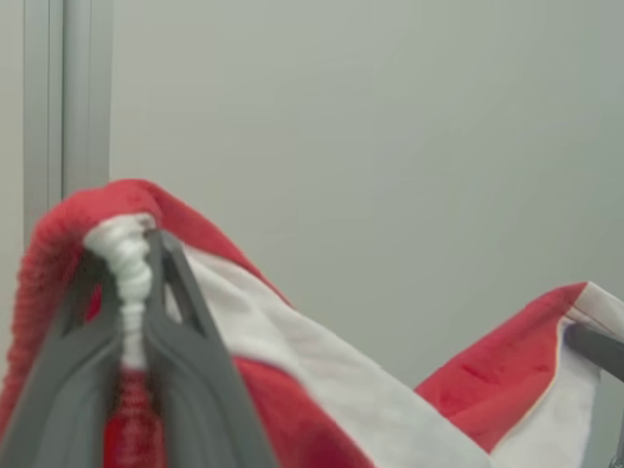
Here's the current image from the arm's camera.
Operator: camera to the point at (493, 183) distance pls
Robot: approximately 72.8 centimeters
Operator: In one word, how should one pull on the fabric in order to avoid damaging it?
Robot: Gently
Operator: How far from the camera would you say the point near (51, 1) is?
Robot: approximately 35.0 centimeters
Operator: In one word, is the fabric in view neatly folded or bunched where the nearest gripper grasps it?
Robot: Bunched
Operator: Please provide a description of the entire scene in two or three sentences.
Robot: A red and white fabric is held at the left by the dark grey fingers of a gripper in the foreground, while another dark grey implement touches a corner of it at the right edge. Behind the fabric is a plain, pale grey surface, with vertical grey strips running along its left side.
